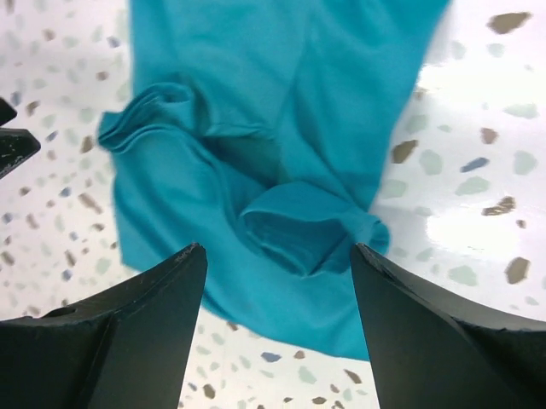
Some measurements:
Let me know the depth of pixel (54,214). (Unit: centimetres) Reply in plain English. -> Pixel (54,214) sits about 36.3 centimeters away.
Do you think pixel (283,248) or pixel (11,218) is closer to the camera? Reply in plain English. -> That's pixel (283,248).
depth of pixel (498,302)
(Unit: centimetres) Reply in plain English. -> 24.0 centimeters.
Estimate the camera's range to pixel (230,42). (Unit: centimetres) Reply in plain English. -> Around 22.9 centimeters.
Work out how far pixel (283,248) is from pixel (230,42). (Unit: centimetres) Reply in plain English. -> About 14.6 centimeters apart.
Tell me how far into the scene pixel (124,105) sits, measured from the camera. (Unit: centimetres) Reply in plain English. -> I'd say 29.5 centimeters.
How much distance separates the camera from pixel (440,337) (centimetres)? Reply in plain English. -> That's 6.6 centimeters.
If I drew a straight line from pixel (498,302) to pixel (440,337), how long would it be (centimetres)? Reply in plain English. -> It comes to 21.8 centimeters.
